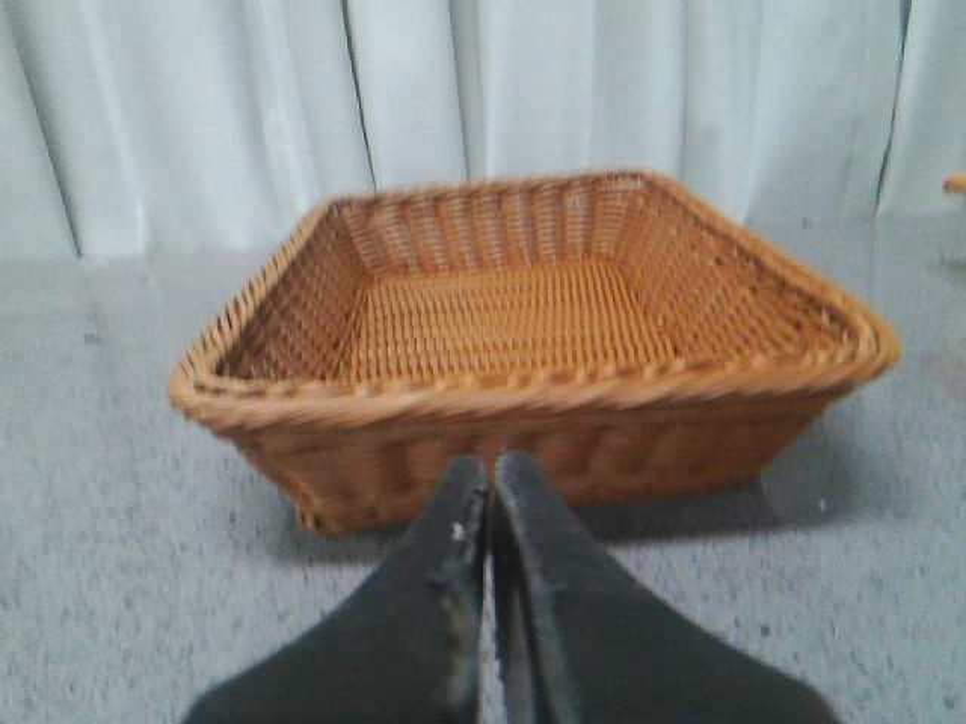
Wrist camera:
the brown wicker basket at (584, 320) distance (gripper tips) - 313 millimetres
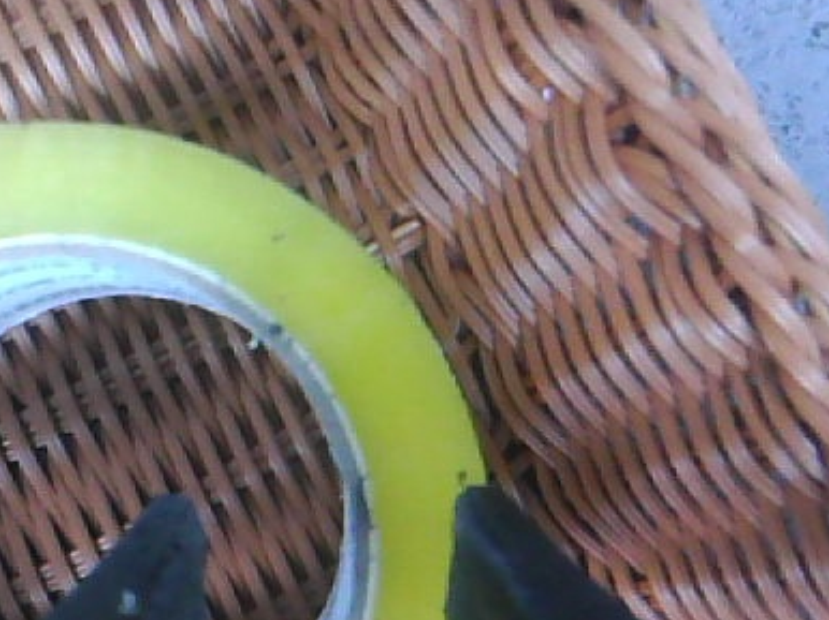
the brown wicker basket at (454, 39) distance (gripper tips) - 90 millimetres
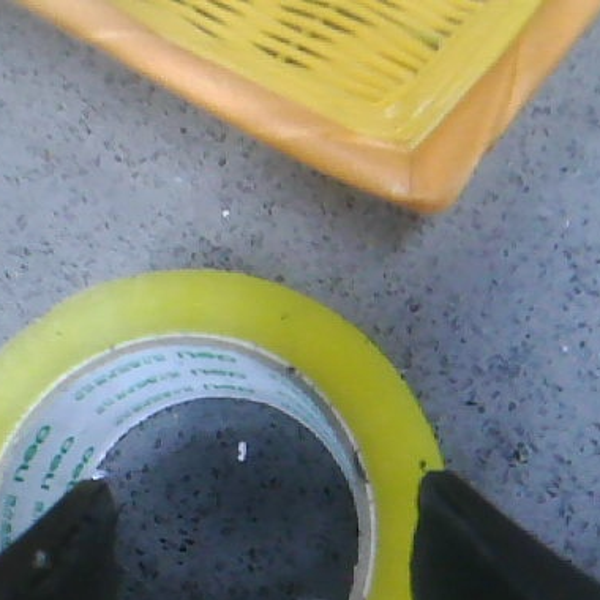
the yellow basket at (387, 93) distance (gripper tips) - 151 millimetres
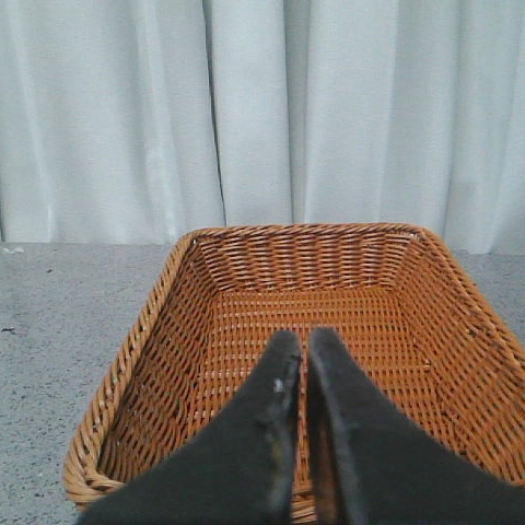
the brown wicker basket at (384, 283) distance (gripper tips) - 413 millimetres
